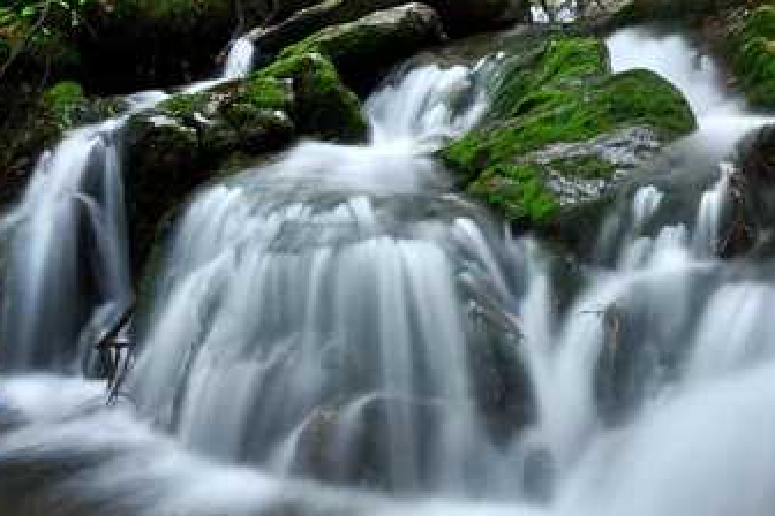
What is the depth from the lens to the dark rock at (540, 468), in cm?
441.8
